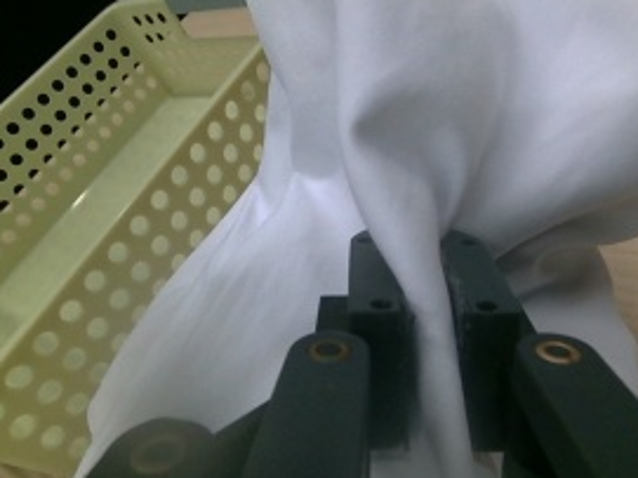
Input: From where this photo was taken, how far away is the pale yellow-green basket seen at x=45, y=229, in cm?
Output: approximately 40.3cm
Input: Along the viewing direction, how far away is the spot at pixel x=88, y=142, in cm?
Output: approximately 41.7cm
Input: what's the real distance the spot at pixel x=90, y=123 to the pale yellow-green basket seen at x=45, y=229
In cm, please.
Output: approximately 8.9cm
Input: Find the distance between the spot at pixel x=8, y=307 and the camera. In cm, please.
Output: approximately 36.8cm
